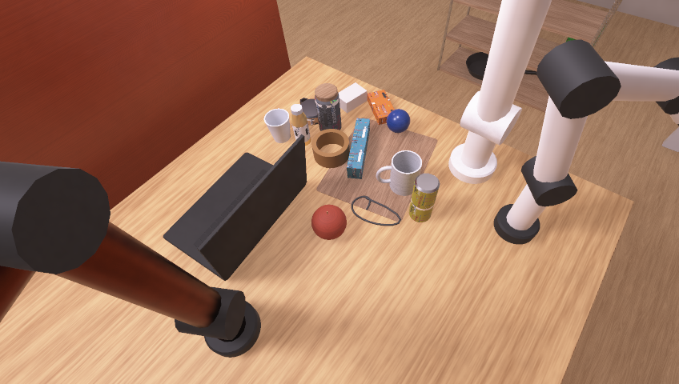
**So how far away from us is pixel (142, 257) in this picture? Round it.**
15 inches

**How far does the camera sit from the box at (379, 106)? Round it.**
41 inches

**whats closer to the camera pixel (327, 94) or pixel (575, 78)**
Pixel (575, 78)

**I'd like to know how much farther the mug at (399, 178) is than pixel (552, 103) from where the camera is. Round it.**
13 inches

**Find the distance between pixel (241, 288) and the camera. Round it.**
31 inches

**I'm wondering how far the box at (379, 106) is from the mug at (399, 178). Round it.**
12 inches

